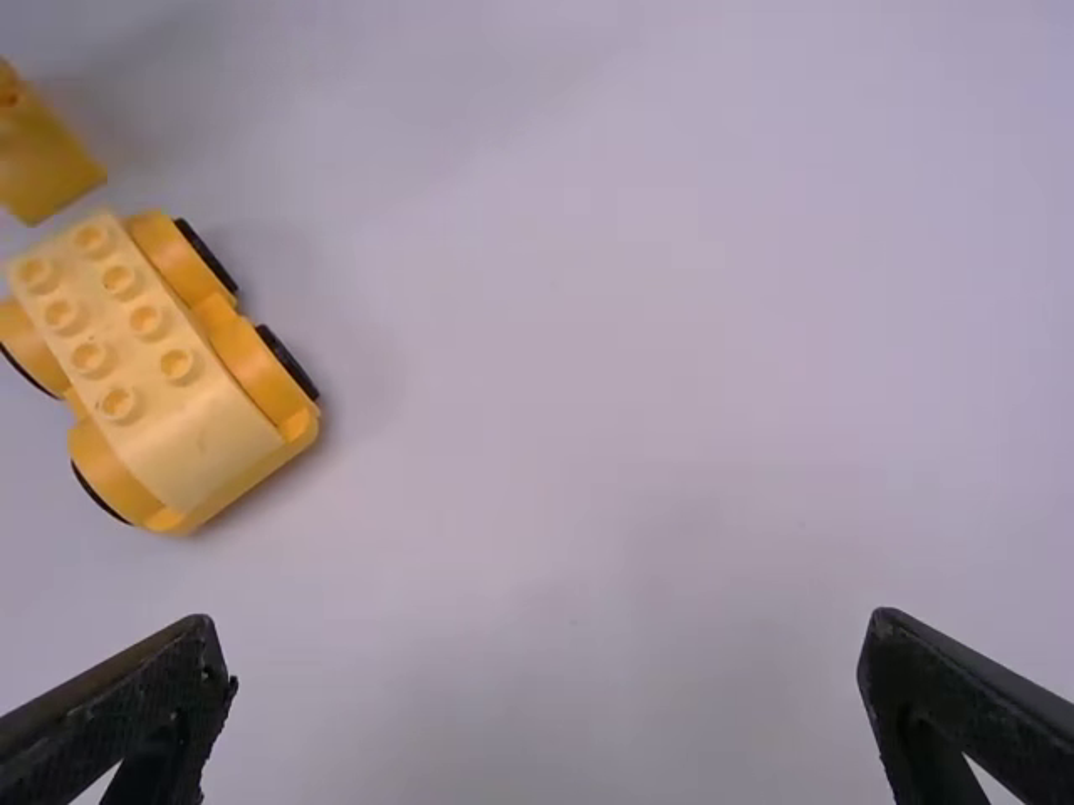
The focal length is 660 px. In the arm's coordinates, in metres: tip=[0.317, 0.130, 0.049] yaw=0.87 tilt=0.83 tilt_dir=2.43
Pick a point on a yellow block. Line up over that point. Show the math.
Yellow block: pixel (46, 168)
Spot straight below the gripper: (543, 662)
Error right in the image ~ -0.164 m
Error up in the image ~ 0.154 m
Image right, in the arm's axes = (cos(yaw), sin(yaw)) = (cos(0.87), sin(0.87)) = (0.645, 0.764)
Image up, in the arm's axes = (-sin(yaw), cos(yaw)) = (-0.764, 0.645)
Move = error right * image right + error up * image up = -0.164 * (0.645, 0.764) + 0.154 * (-0.764, 0.645) = (-0.223, -0.026) m
Target = tip + move = (0.317, 0.130) + (-0.223, -0.026) = (0.094, 0.104) m
Distance to move = sqrt((-0.223)**2 + (-0.026)**2) = 0.225 m
Lined up before moving (within 0.02 m)? 0.225 >= 0.02, so no
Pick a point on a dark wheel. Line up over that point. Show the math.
Dark wheel: pixel (265, 334)
Spot straight below the gripper: (543, 662)
Error right in the image ~ -0.075 m
Error up in the image ~ 0.084 m
Image right, in the arm's axes = (cos(yaw), sin(yaw)) = (cos(0.87), sin(0.87)) = (0.645, 0.764)
Image up, in the arm's axes = (-sin(yaw), cos(yaw)) = (-0.764, 0.645)
Move = error right * image right + error up * image up = -0.075 * (0.645, 0.764) + 0.084 * (-0.764, 0.645) = (-0.113, -0.003) m
Target = tip + move = (0.317, 0.130) + (-0.113, -0.003) = (0.204, 0.127) m
Distance to move = sqrt((-0.113)**2 + (-0.003)**2) = 0.113 m
Lined up before moving (within 0.02 m)? 0.113 >= 0.02, so no
